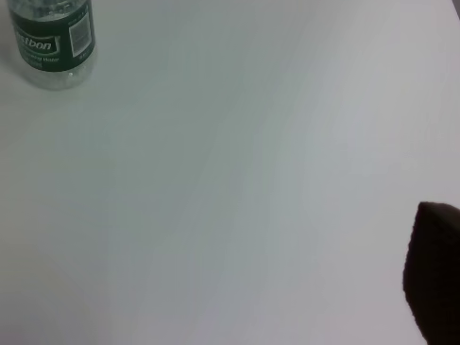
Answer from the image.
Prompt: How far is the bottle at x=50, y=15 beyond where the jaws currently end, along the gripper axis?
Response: 28.0 centimetres.

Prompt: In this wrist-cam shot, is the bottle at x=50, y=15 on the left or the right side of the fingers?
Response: Left.

